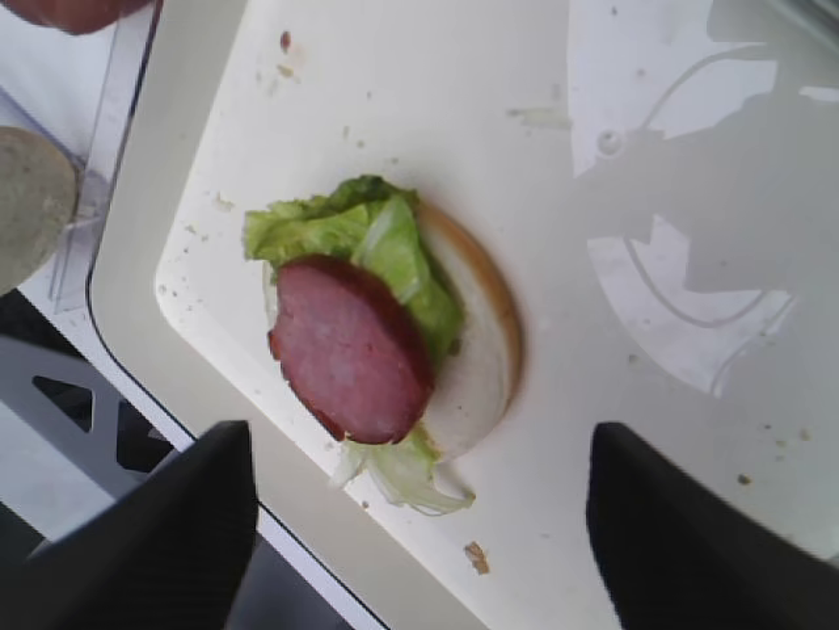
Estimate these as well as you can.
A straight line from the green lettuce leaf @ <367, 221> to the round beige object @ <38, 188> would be 154 mm long.
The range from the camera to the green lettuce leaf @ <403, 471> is 212 mm.
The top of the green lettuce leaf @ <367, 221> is 37 mm above the table.
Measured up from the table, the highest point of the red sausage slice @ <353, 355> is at 39 mm.
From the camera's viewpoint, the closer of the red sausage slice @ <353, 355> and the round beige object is the red sausage slice.
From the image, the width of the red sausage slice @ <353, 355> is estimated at 58 mm.
